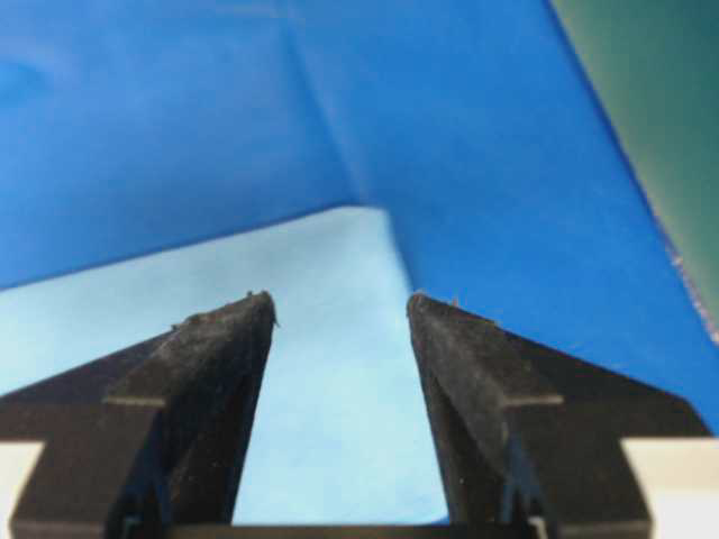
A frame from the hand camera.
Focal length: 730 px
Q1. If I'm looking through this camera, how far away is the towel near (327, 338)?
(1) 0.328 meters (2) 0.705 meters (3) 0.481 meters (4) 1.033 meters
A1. 1

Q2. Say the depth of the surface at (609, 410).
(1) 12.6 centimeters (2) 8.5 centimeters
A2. 2

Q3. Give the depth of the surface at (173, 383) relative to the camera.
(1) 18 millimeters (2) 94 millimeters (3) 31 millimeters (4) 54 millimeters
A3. 2

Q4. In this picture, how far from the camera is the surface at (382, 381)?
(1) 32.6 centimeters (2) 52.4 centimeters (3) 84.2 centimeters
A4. 1

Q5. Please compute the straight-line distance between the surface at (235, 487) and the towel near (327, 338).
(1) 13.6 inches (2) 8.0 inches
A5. 2

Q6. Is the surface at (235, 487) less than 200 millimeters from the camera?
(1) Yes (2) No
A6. 1

